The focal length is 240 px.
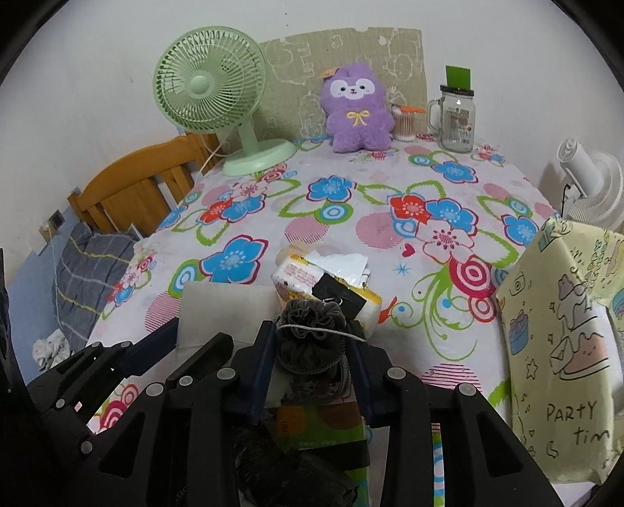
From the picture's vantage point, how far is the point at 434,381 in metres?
0.14

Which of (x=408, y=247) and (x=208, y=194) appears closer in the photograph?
(x=408, y=247)

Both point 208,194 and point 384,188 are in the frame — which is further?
point 208,194

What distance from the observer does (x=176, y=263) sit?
0.29 meters

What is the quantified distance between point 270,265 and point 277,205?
12.2 centimetres

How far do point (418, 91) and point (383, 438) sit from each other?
638 millimetres

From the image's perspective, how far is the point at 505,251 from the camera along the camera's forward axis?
201 mm

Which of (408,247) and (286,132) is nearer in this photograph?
(408,247)

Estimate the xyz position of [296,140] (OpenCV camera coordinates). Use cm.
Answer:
(-3.6, -32.9, 55.9)

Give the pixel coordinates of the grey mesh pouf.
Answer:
[312,324]

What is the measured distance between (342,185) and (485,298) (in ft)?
0.83

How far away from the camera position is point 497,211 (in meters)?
0.24

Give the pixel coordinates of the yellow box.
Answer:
[562, 351]

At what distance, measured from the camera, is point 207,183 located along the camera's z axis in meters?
0.47

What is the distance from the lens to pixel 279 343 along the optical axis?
0.11m

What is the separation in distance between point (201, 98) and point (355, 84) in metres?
0.30

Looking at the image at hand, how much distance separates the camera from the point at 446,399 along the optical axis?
0.212 feet

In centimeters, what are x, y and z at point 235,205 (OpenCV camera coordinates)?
(-11.9, -9.9, 36.4)

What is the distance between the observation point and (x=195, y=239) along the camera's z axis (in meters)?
0.32
